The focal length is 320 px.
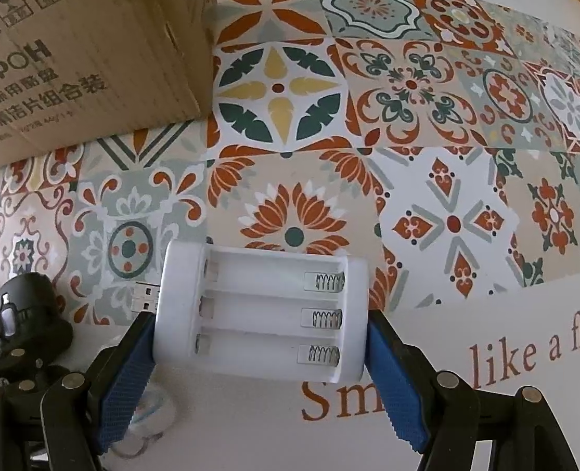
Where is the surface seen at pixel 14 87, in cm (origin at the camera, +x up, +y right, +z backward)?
(8.2, -14.7, -11.1)

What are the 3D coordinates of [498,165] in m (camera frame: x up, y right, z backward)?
(0.045, 0.138, -0.175)

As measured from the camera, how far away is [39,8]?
0.248ft

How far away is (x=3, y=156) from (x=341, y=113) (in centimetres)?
24.9

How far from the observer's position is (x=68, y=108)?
0.144 meters

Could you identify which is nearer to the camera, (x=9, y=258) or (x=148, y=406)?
(x=148, y=406)

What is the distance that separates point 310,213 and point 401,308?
0.221 ft

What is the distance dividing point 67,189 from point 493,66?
0.339 metres

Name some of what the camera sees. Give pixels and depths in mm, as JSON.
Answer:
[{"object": "white three-slot battery charger", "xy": [259, 311], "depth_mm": 110}, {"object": "reel", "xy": [27, 296], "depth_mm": 131}, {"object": "large open cardboard box", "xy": [62, 56], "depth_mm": 107}]

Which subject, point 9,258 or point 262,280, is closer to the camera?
point 262,280

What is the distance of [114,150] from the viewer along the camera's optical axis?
0.591ft

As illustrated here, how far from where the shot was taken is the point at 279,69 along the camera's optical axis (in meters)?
0.195

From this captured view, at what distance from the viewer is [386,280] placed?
0.156 meters

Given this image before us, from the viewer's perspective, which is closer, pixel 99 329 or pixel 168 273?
pixel 168 273

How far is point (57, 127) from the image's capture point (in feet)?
0.512

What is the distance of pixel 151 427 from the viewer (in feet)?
0.444

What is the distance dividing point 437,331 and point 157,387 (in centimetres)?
14.7

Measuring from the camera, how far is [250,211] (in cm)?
16.7
